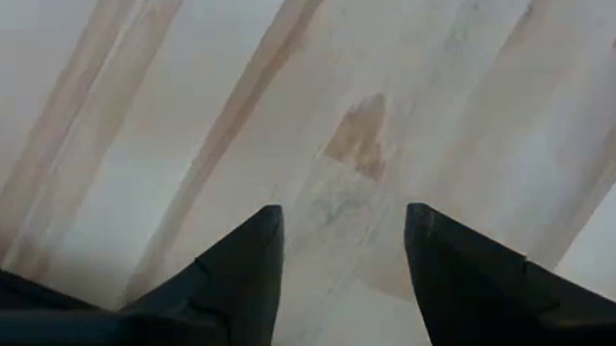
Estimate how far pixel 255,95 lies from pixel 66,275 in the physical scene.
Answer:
10.7 centimetres
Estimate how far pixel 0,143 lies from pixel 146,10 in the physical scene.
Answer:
7.5 centimetres
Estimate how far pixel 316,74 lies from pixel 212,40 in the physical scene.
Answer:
4.2 centimetres
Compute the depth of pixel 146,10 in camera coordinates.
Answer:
16.2 centimetres
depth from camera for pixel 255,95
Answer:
17.7 centimetres
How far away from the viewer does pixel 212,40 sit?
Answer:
16.9 centimetres
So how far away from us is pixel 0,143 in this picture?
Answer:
16.8 centimetres
